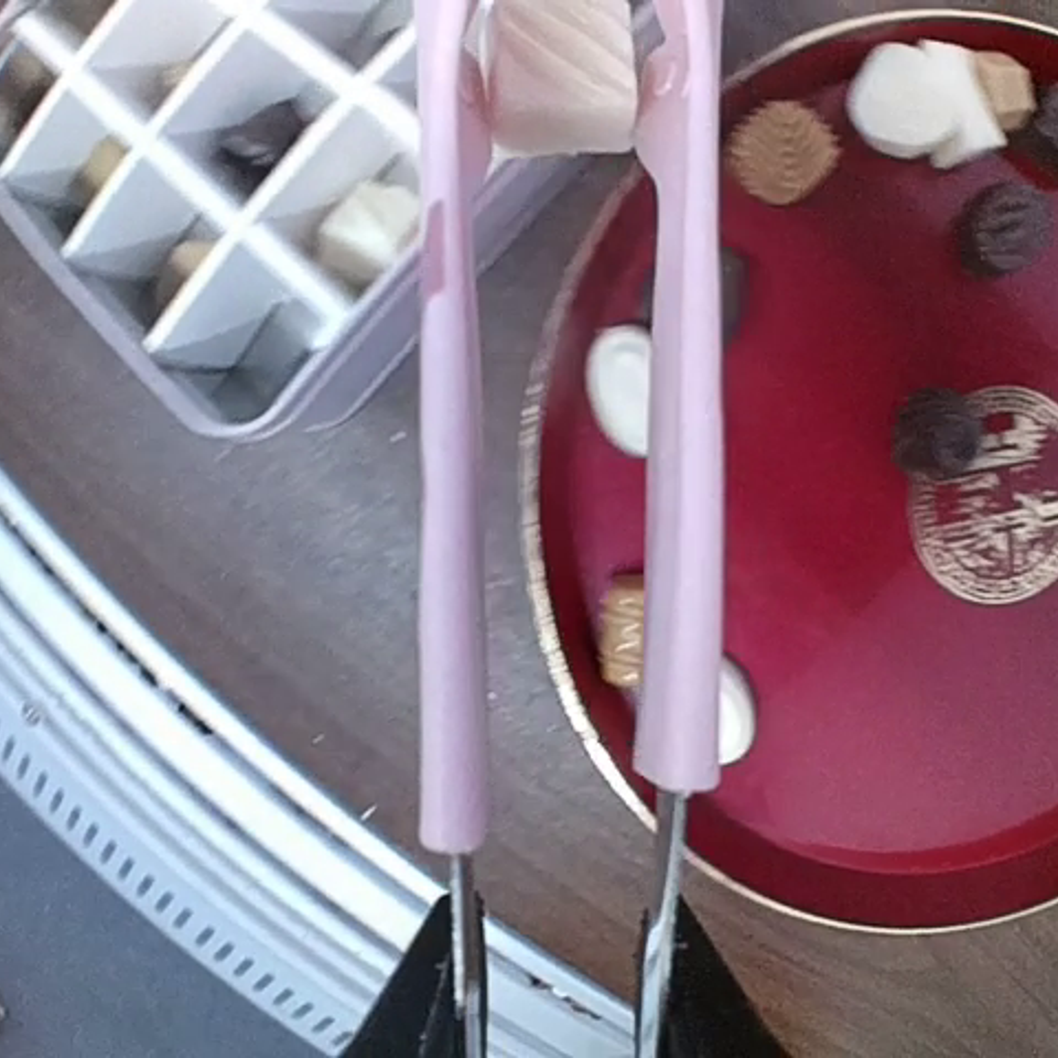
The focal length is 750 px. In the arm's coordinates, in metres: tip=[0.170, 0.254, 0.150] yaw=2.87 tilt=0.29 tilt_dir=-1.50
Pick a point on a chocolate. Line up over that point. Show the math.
Chocolate: pixel (1006, 221)
Going straight down, the gripper lands at: (602, 648)
Offset right in the picture: about 0.123 m
Offset up in the picture: about 0.128 m
Picture right, in the arm's axes = (cos(yaw), sin(yaw)) = (cos(2.87), sin(2.87)) = (-0.963, 0.268)
Picture up, in the arm's axes = (-sin(yaw), cos(yaw)) = (-0.268, -0.963)
Move = offset right * picture right + offset up * picture up = 0.123 * (-0.963, 0.268) + 0.128 * (-0.268, -0.963) = (-0.153, -0.090) m
Goal = tip + move = (0.170, 0.254) + (-0.153, -0.090) = (0.017, 0.164) m
Length of the move = sqrt((-0.153)^2 + (-0.090)^2) = 0.178 m
Lined up to begin with (within 0.02 m)? 0.178 >= 0.02, so no
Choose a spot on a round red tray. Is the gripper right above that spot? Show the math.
Round red tray: pixel (966, 754)
Going straight down, the gripper lands at: (602, 648)
Offset right in the picture: about 0.128 m
Offset up in the picture: about -0.046 m
Picture right, in the arm's axes = (cos(yaw), sin(yaw)) = (cos(2.87), sin(2.87)) = (-0.963, 0.268)
Picture up, in the arm's axes = (-sin(yaw), cos(yaw)) = (-0.268, -0.963)
Move = offset right * picture right + offset up * picture up = 0.128 * (-0.963, 0.268) + (-0.046) * (-0.268, -0.963) = (-0.111, 0.079) m
Goal = tip + move = (0.170, 0.254) + (-0.111, 0.079) = (0.059, 0.333) m
Length of the move = sqrt((-0.111)^2 + 0.079^2) = 0.136 m
Lined up (within 0.02 m)? 0.136 >= 0.02, so no
